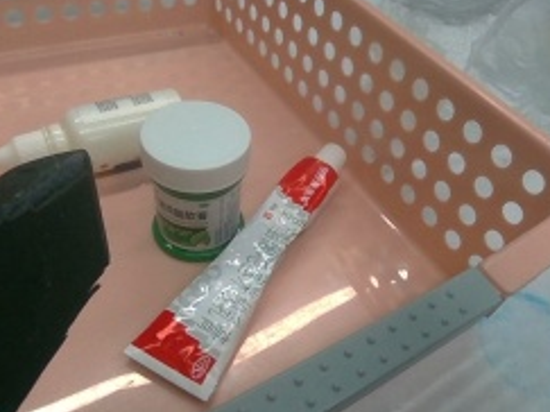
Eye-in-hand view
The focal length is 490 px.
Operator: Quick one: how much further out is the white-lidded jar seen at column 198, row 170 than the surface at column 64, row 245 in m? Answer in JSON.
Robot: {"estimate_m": 0.098}
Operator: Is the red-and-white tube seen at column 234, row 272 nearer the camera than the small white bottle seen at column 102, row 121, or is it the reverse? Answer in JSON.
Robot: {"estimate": "red-and-white tube"}
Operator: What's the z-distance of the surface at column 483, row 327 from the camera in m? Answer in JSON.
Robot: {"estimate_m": 0.204}
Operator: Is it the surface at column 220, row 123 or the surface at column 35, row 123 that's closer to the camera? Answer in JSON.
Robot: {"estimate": "surface at column 220, row 123"}
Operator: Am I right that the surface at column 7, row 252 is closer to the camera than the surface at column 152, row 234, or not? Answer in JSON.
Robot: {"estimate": true}
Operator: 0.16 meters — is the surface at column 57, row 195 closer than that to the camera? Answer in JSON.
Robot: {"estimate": true}
